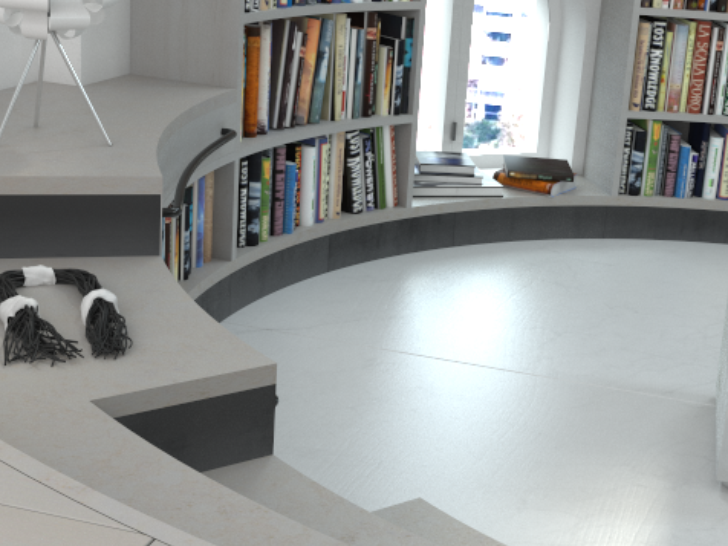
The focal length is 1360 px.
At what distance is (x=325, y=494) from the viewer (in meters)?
2.28

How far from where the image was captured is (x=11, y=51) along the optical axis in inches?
145

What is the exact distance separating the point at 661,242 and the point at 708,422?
181 centimetres

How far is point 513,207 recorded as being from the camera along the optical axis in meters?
5.10

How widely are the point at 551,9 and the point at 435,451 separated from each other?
8.87 feet

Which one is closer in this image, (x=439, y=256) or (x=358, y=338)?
(x=358, y=338)

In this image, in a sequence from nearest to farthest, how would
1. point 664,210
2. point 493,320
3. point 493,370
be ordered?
point 493,370, point 493,320, point 664,210

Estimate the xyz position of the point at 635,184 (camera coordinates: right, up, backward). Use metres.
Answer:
(1.06, 0.35, -5.23)

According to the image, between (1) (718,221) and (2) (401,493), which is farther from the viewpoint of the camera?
(1) (718,221)

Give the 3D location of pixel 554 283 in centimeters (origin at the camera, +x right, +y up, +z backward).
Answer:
(66, -4, -466)

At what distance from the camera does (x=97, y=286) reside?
262cm

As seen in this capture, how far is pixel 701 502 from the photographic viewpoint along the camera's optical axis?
3096mm

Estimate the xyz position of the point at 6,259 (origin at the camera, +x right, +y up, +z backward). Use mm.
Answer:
(-727, 28, -2848)

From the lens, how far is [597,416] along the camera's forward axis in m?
3.55

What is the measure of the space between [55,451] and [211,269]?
2031 mm

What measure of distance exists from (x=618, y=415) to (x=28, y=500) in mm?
2339

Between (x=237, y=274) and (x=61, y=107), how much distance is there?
34.0 inches

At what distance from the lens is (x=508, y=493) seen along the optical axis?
3095 mm

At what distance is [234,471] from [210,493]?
46 cm

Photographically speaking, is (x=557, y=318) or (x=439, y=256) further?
(x=439, y=256)

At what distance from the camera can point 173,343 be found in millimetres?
2437

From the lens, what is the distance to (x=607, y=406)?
3.63 meters

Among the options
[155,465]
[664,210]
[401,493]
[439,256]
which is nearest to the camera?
[155,465]
